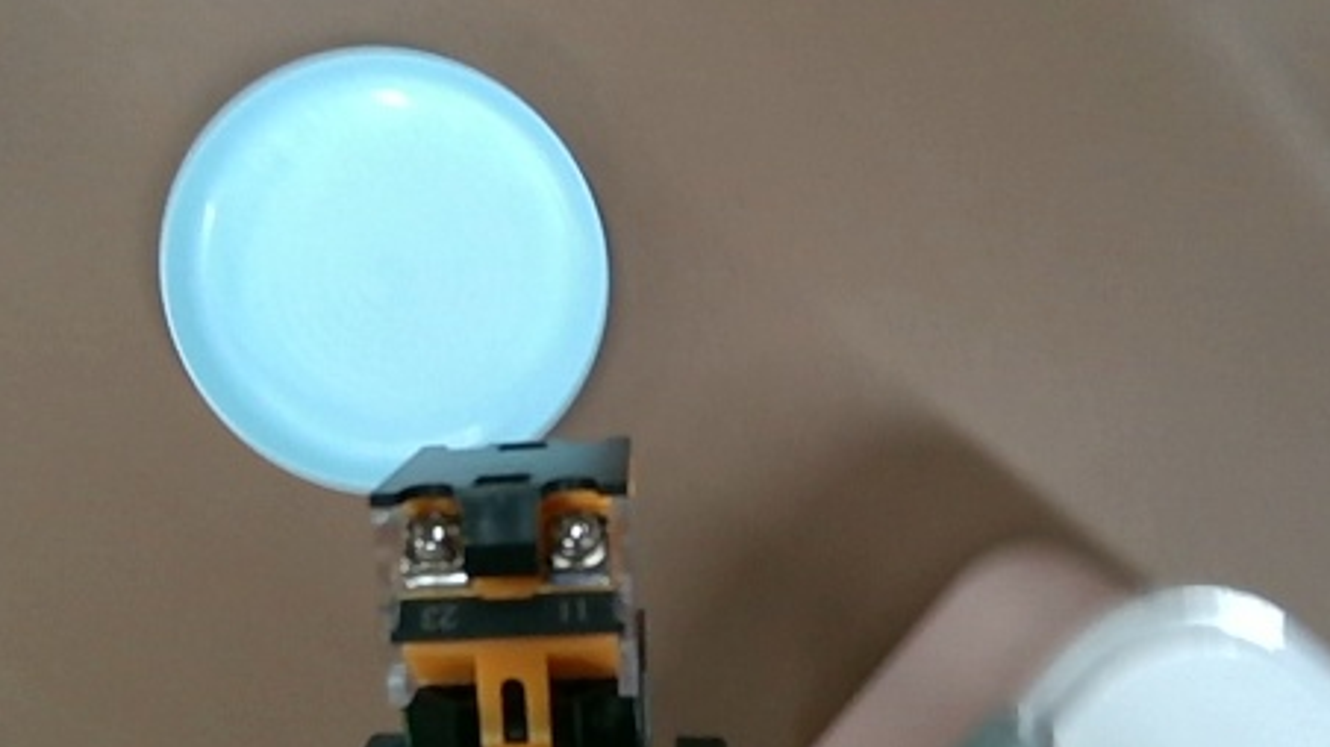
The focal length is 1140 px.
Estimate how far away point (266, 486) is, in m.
0.51
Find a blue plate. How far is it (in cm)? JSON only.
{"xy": [381, 227], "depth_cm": 48.9}
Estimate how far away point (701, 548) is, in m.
0.54
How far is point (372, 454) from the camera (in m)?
0.51
